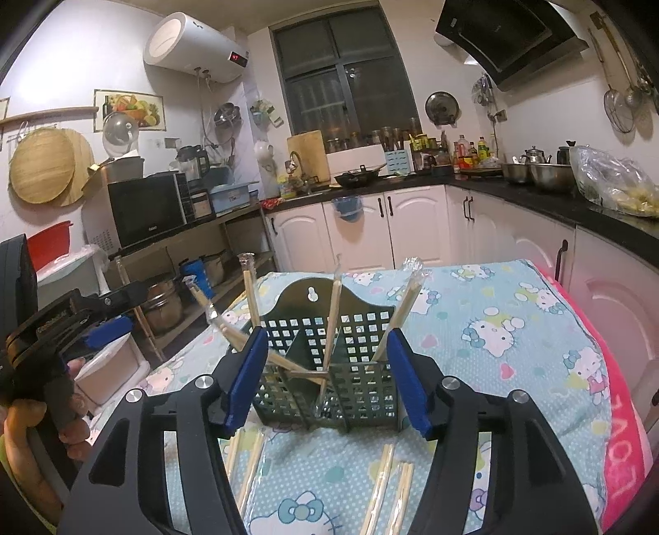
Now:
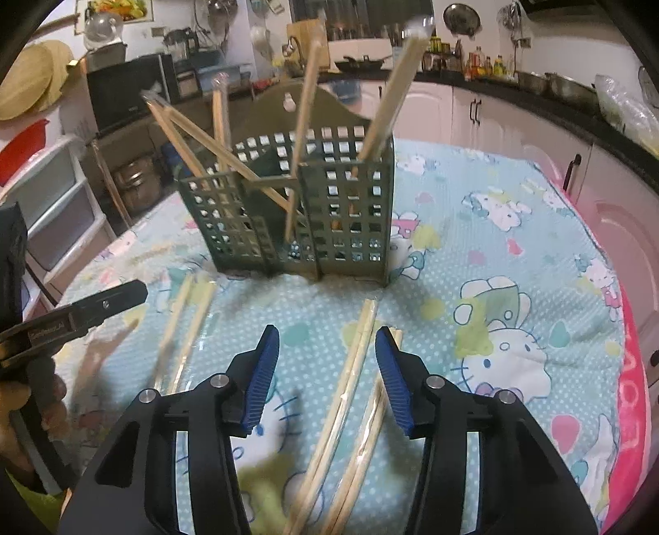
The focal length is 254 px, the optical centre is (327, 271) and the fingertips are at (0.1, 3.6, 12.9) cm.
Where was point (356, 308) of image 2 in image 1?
[378, 451]
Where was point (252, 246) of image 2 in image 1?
[293, 409]
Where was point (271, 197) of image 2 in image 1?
[307, 378]
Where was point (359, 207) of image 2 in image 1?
[374, 378]
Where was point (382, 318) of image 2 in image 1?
[397, 457]
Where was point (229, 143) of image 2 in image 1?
[263, 320]
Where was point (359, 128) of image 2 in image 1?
[371, 314]
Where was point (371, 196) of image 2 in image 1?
[384, 370]
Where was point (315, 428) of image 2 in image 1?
[354, 533]
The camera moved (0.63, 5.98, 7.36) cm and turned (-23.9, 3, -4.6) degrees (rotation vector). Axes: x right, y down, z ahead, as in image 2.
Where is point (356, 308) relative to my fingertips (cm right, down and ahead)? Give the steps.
In image 1: (378, 451)
Lens distortion: too large to triangulate
Depth by eye: about 19.7 cm
Right of the camera = (x - centre x) * depth / focal length = (356 - 327) * 19.7 / 254 = 2.2 cm
Down from the camera = (y - centre y) * depth / focal length = (308 - 271) * 19.7 / 254 = 2.9 cm
Offset = (right, down, depth) - fingertips = (2.2, 2.9, 19.7) - (0.1, 3.6, 12.9) = (2.1, -0.7, 6.8) cm
If I closed now, would that point be between the fingertips? no
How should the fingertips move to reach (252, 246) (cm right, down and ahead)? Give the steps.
In image 1: (293, 409)
Lens distortion: too large to triangulate
Depth by eye: about 22.1 cm
Right of the camera: about -6.8 cm
Down from the camera: about -2.2 cm
Offset = (right, down, depth) - fingertips = (-6.8, -2.2, 22.1) - (0.1, 3.6, 12.9) = (-6.9, -5.8, 9.2) cm
If I closed now, would that point be between the fingertips? no
